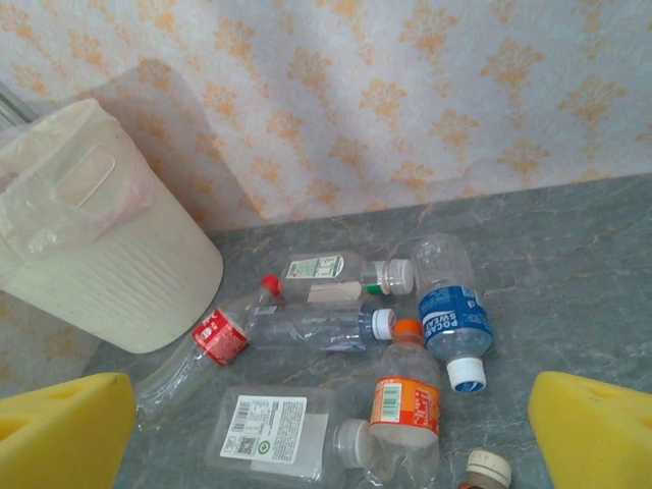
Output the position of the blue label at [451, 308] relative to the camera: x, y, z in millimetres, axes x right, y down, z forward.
(112, 62, 367)
